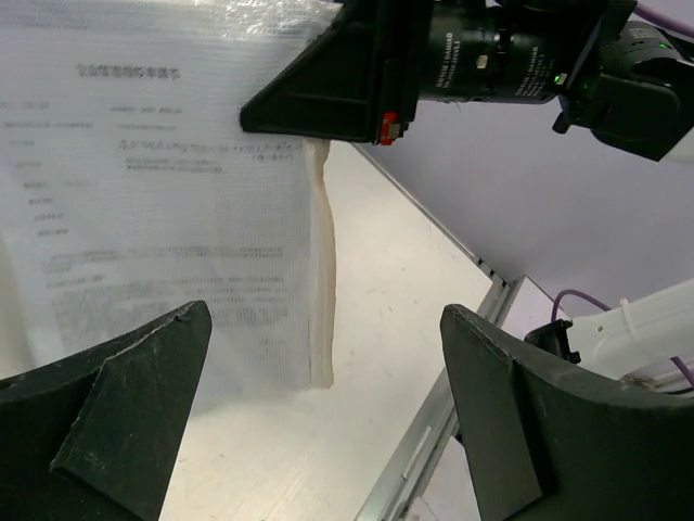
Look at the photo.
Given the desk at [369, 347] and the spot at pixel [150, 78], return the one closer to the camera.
spot at pixel [150, 78]
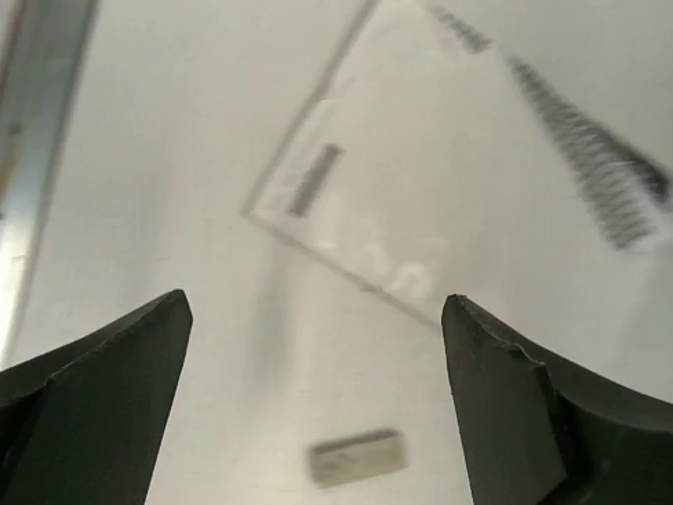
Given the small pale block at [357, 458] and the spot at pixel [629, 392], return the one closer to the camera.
spot at pixel [629, 392]
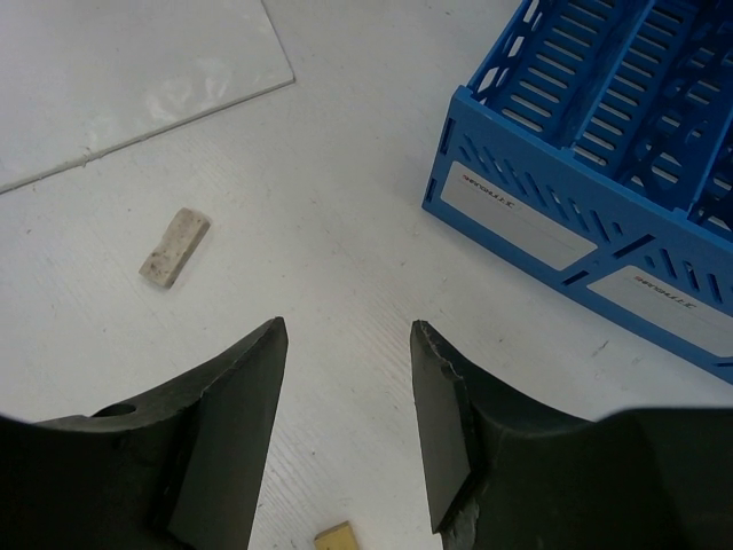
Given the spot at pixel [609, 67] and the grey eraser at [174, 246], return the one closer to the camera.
spot at pixel [609, 67]
